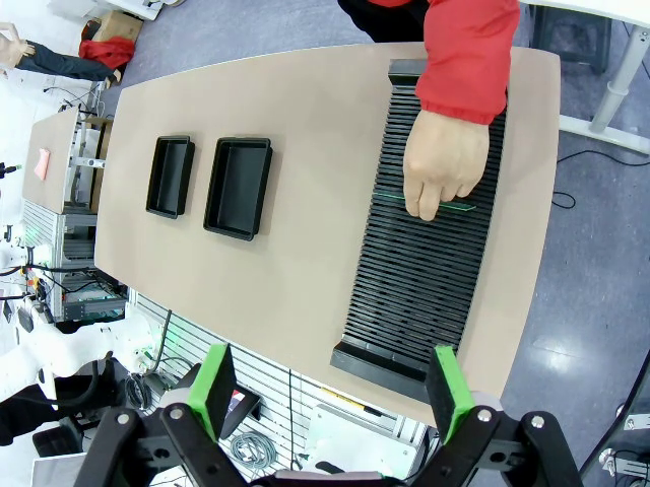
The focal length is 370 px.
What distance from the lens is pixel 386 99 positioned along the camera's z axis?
0.547 m

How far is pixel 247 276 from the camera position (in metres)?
0.697

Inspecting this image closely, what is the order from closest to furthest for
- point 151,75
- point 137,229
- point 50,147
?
1. point 137,229
2. point 50,147
3. point 151,75

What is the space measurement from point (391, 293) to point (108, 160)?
99.8 centimetres

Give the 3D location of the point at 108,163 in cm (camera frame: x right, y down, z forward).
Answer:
(-69.7, -28.9, 100.7)

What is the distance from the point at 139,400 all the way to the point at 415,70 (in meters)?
1.341

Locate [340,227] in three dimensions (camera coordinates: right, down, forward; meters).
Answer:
(0.027, -0.042, 0.593)

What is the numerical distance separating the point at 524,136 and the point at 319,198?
34.5cm

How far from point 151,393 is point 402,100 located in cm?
118.4

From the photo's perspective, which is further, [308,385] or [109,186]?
[109,186]

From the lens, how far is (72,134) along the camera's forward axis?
5.081 ft

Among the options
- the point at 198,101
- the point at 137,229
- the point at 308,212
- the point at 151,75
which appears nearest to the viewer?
the point at 308,212

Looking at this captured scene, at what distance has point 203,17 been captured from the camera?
2.105 m

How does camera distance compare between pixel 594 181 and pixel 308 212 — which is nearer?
pixel 308 212

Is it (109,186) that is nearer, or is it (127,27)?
(109,186)

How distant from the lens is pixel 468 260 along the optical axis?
0.469m

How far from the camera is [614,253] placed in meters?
1.016

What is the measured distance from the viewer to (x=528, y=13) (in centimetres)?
110.1

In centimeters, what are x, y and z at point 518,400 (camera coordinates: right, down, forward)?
(75.4, 57.1, 119.2)

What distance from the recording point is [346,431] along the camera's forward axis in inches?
28.15

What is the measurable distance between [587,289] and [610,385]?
0.400 meters

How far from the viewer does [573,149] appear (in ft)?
3.551

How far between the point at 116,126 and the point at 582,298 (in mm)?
1711
